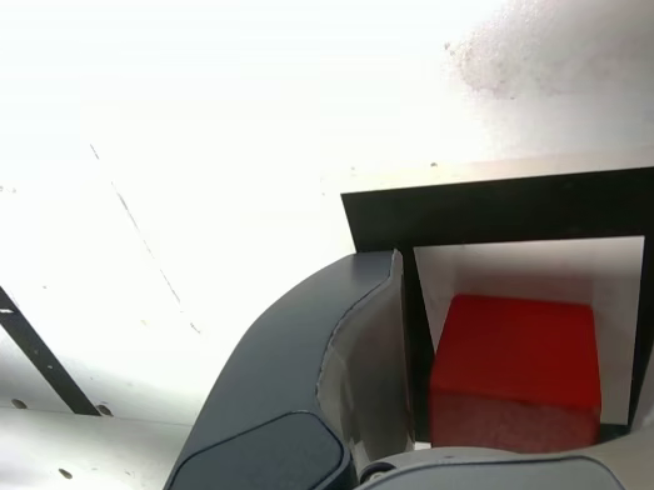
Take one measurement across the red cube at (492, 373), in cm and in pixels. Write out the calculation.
Actual size ≈ 4.0 cm
Edge pixels: (433, 369), (599, 381)
Size in the image = √((599 - 433)² + (381 - 369)²) = 166 px
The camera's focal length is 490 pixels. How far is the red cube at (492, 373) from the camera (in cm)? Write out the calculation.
Distance from the camera = focal length · actual size / size in the image = 490 · 4.0 / 166 = 11.8 cm
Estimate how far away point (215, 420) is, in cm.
7.8
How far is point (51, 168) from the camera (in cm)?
16.3
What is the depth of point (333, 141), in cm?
13.1
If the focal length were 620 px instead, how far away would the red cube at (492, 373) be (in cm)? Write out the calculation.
Distance from the camera = focal length · actual size / size in the image = 620 · 4.0 / 166 = 14.9 cm
